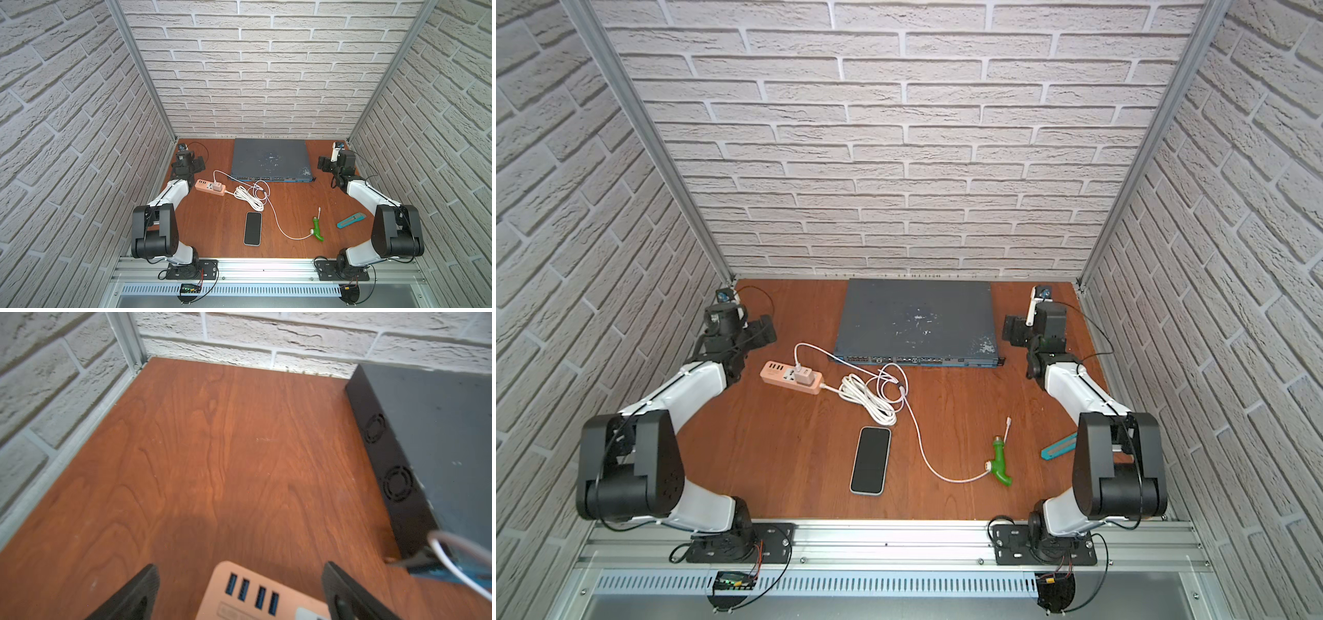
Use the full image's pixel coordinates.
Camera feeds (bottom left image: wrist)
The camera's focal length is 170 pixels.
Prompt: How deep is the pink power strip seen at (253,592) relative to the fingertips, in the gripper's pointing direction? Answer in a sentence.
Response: The pink power strip seen at (253,592) lies ahead of the gripper tips, along the gripper axis, by 8 millimetres.

